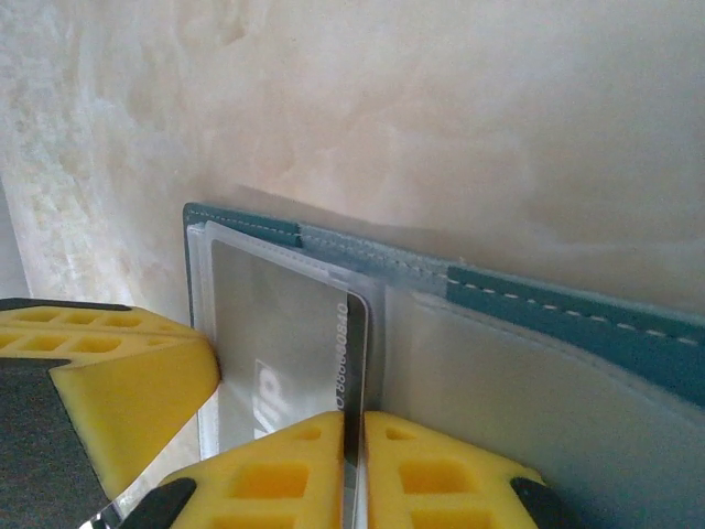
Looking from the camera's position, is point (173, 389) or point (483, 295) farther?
point (173, 389)

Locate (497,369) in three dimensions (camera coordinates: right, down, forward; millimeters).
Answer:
(24, 17, 72)

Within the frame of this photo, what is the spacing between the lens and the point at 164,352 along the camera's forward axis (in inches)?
4.45

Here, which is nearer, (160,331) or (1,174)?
(160,331)

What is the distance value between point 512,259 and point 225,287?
88mm

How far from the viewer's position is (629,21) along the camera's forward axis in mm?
51

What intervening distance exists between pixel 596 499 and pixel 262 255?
8.5 centimetres

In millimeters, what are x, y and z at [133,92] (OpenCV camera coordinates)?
(-80, -65, 157)

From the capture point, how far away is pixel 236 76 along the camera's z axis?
10.9 centimetres

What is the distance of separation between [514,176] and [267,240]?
0.066 meters

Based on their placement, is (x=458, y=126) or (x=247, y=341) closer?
(x=458, y=126)

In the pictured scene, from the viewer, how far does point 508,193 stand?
0.066 m

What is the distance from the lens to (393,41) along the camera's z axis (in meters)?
0.074

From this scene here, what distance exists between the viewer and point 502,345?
0.230 feet

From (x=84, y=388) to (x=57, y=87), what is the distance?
203 millimetres

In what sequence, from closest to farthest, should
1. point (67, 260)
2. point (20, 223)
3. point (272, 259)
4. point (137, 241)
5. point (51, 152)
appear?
point (272, 259), point (137, 241), point (51, 152), point (67, 260), point (20, 223)

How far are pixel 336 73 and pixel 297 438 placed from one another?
69mm

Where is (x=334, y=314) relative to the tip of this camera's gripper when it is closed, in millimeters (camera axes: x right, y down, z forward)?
(-5, -25, 3)

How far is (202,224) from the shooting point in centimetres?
13.4

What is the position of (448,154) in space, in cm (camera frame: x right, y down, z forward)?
(1.6, -1.9, 7.2)

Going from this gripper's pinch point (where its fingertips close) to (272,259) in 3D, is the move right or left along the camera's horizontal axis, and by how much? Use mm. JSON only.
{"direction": "left", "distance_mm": 21}

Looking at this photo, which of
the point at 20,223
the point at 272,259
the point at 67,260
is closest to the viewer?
the point at 272,259

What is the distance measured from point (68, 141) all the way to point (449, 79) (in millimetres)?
241

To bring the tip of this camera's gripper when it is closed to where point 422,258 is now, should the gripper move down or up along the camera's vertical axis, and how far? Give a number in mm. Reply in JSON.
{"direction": "up", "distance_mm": 37}

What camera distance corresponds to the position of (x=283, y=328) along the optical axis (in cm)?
11.1

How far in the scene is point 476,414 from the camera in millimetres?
76

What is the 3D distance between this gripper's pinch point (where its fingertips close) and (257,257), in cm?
5.0
